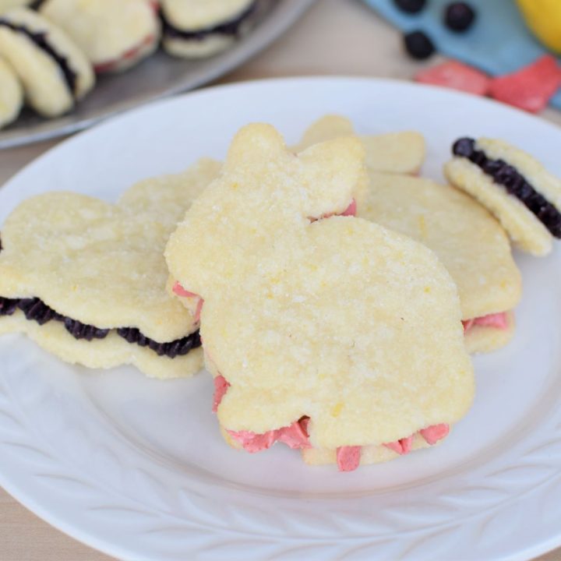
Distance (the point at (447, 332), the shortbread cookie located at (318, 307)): 1 in
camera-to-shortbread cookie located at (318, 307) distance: 11 in
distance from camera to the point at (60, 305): 12 in
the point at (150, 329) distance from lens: 12 in
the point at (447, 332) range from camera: 11 in
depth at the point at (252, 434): 11 in
